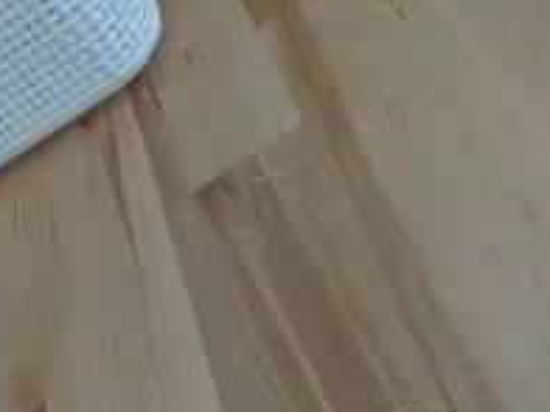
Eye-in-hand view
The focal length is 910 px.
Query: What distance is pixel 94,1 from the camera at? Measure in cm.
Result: 26.1
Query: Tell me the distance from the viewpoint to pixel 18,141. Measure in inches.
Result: 11.0
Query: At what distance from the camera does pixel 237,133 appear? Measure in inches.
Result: 9.6
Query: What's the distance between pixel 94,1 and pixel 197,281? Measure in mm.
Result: 92
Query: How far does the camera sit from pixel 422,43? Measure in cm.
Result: 22.9
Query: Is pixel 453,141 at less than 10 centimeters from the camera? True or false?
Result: False.
